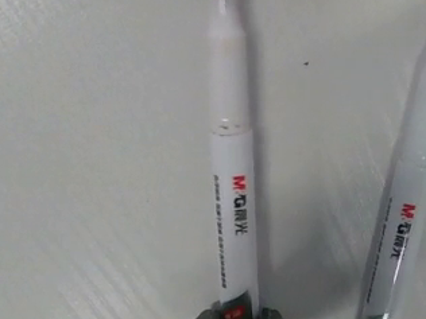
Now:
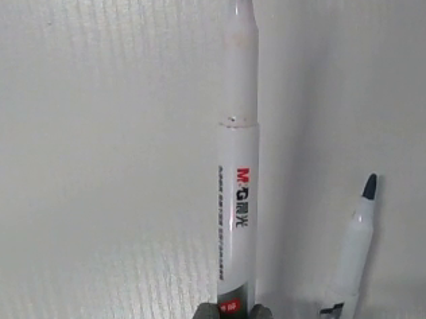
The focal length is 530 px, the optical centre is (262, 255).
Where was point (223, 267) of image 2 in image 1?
moved
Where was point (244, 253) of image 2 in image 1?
moved
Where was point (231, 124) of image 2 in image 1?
moved
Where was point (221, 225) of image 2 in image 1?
moved
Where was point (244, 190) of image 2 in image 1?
moved
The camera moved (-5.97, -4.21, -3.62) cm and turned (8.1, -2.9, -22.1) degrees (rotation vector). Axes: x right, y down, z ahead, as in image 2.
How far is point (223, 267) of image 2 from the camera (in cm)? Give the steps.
Same point in image 1: it moved, so can't triangulate
Estimated depth ≈ 13.7 cm
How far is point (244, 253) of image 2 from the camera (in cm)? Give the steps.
Same point in image 1: it moved, so can't triangulate
Estimated depth ≈ 13.4 cm
